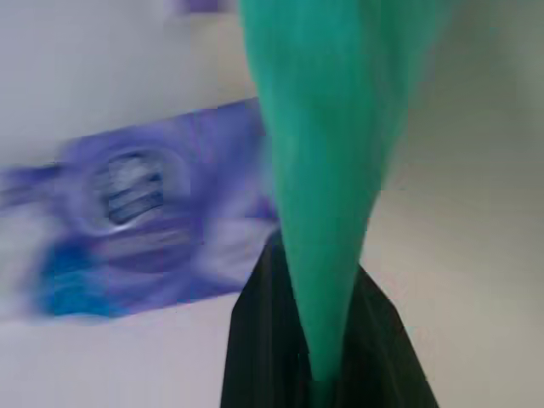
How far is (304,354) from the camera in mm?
62

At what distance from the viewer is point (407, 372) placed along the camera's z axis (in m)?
0.058

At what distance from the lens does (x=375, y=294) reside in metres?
0.070

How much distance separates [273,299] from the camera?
6.5cm

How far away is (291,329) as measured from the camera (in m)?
0.062
